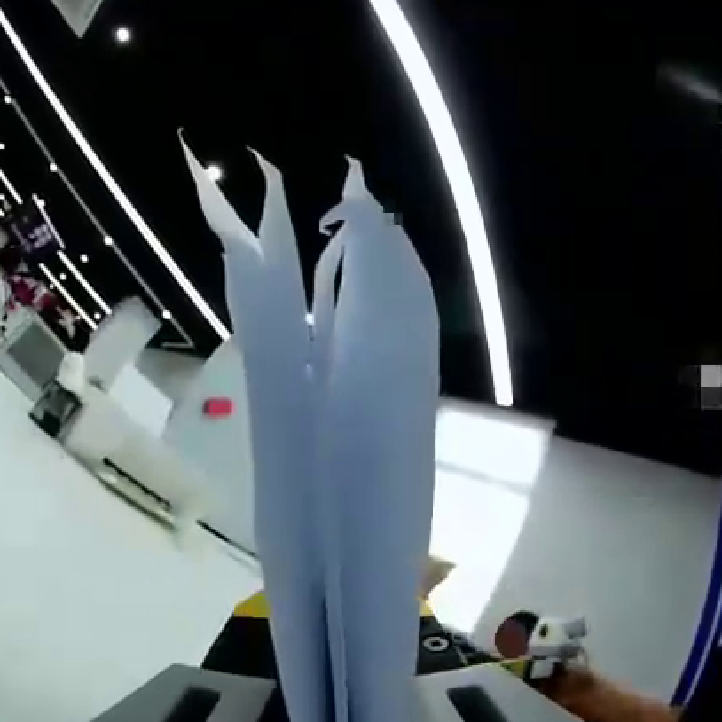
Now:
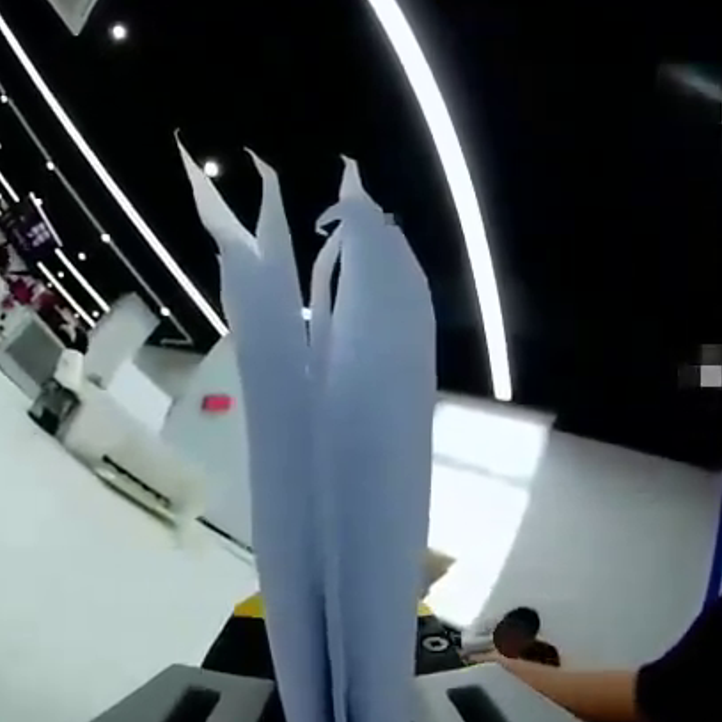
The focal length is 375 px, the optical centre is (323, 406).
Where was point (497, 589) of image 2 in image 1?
[498, 593]
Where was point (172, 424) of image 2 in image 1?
[174, 428]
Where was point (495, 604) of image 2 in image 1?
[496, 607]
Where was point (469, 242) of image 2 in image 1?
[470, 243]
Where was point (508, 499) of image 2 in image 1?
[508, 505]
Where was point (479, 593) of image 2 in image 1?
[480, 597]
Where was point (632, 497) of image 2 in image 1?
[632, 503]
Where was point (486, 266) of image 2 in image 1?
[487, 269]
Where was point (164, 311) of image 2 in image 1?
[165, 314]
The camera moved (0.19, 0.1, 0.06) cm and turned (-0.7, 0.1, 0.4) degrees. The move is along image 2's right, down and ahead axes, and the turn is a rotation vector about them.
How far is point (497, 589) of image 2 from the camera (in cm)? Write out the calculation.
Same point in image 1: (498, 593)
Lens distortion: too large to triangulate
Estimated depth ≈ 212.0 cm
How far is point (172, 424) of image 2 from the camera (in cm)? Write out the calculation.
Same point in image 1: (174, 428)
Lens distortion: too large to triangulate
Estimated depth ≈ 118.7 cm
